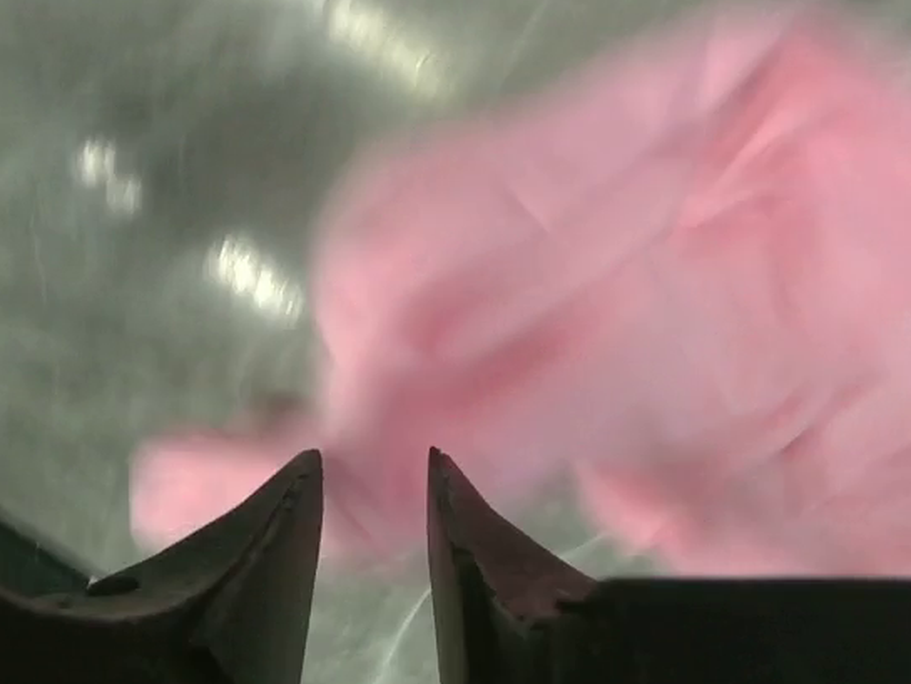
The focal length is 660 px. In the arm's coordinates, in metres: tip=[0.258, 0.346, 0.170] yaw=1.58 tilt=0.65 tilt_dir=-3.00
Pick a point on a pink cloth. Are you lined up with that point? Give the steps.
Pink cloth: pixel (637, 280)
Spot straight below the gripper: (419, 352)
Offset right in the picture ≈ 0.090 m
Offset up in the picture ≈ 0.033 m
Picture right, in the arm's axes = (cos(yaw), sin(yaw)) = (cos(1.58), sin(1.58)) = (-0.009, 1.000)
Picture up, in the arm's axes = (-sin(yaw), cos(yaw)) = (-1.000, -0.009)
Move = offset right · picture right + offset up · picture up = 0.090 · (-0.009, 1.000) + 0.033 · (-1.000, -0.009) = (-0.034, 0.090) m
New position = tip + move = (0.258, 0.346) + (-0.034, 0.090) = (0.224, 0.436) m
Length of the move = √((-0.034)² + 0.090²) = 0.096 m
Lined up (within 0.02 m)? 0.096 ≥ 0.02, so no
